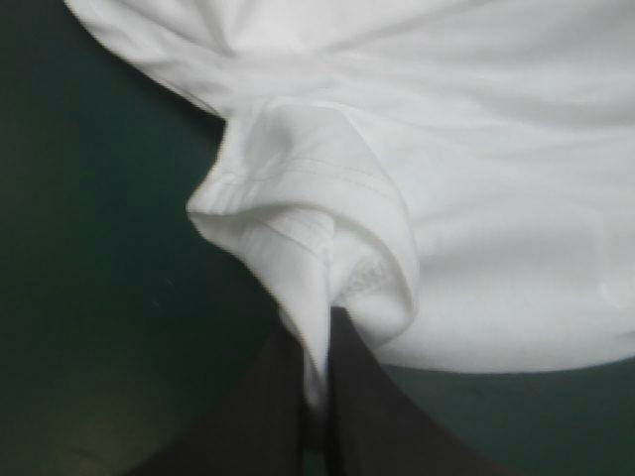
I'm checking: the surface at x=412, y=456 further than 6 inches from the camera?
No.

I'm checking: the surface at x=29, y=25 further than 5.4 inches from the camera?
Yes.

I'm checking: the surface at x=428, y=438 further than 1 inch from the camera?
Yes.

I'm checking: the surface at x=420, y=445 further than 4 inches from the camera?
No.

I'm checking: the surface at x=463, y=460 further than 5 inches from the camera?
No.

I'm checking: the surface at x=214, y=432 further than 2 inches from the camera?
Yes.

